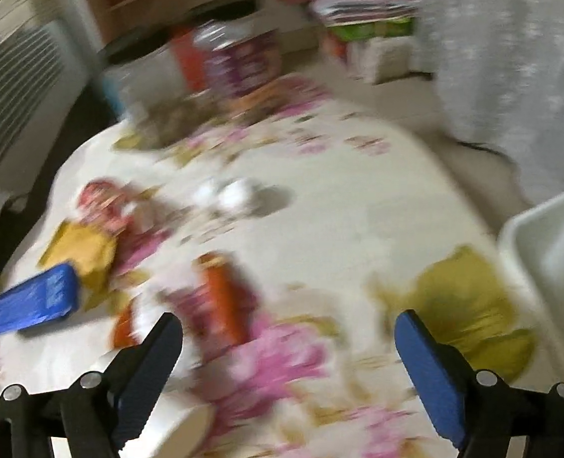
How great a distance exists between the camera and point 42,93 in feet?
1.98

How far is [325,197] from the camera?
29.9 cm

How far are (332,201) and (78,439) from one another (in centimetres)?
27.6

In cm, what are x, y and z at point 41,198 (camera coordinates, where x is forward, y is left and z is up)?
(57.1, 57.5, 7.6)

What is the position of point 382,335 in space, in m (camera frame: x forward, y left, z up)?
(0.211, -0.074, -0.079)

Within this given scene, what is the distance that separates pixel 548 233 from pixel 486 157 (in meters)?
0.43

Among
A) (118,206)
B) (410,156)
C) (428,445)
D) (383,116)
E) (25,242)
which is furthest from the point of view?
(383,116)

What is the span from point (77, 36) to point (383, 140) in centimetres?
112.3

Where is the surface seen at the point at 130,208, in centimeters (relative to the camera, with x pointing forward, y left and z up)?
(27.7, 14.8, 2.0)

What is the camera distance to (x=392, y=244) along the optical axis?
25.5cm

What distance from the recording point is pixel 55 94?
66.8 cm

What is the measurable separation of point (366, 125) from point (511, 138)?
0.48 meters

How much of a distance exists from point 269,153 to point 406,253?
0.624 ft

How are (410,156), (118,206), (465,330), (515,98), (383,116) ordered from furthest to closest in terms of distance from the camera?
(383,116), (515,98), (410,156), (118,206), (465,330)

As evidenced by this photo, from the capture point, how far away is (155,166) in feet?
1.21

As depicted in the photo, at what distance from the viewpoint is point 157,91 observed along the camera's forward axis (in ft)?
1.11

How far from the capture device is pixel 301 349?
0.21 m

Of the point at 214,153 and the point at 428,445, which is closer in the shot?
the point at 428,445

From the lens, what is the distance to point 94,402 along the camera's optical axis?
0.06 meters

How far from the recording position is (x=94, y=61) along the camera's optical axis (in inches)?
34.13

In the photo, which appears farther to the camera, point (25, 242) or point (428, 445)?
point (25, 242)

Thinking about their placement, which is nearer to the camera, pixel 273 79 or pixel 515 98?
pixel 273 79

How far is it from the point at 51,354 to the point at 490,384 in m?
0.35
